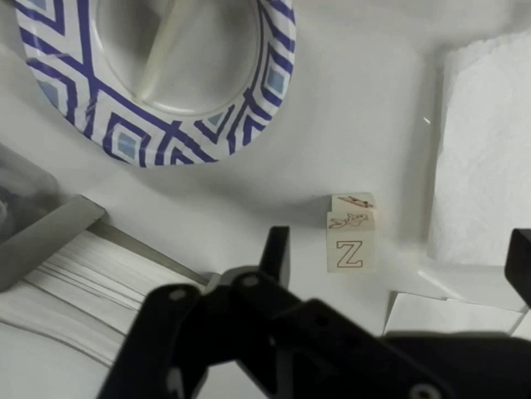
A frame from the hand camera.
<question>Check this for me: is the Z-lettered block at (351,225) narrower than 0.8 inches?
[1] No
[2] Yes</question>
<answer>1</answer>
<question>Quick one: in the image, is the patterned plate at (147,137) right of the Z-lettered block at (351,225) or left of it?
[1] right
[2] left</question>
<answer>2</answer>
<question>Up or down in the image: which way must the Z-lettered block at (351,225) move to reach the patterned plate at (147,137)?
[1] down
[2] up</question>
<answer>2</answer>
